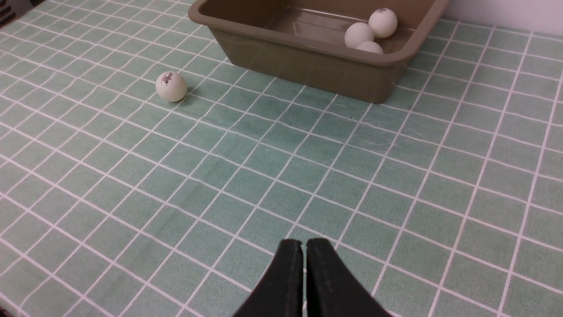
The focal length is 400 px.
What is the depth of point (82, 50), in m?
0.70
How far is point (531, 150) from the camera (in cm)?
43.1
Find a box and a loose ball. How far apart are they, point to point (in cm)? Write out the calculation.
Box: pixel (307, 48), depth ≈ 45.7 cm
Loose ball: pixel (171, 87), depth ≈ 54.7 cm
Difference in the image plane ≈ 18.4 cm
Depth difference = 54.7 − 45.7 = 9.0 cm
Straight-line distance = √(difference in the image plane² + depth difference²) = √(18.4² + 9.0²) = 20.5 cm
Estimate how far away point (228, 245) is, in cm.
40.7
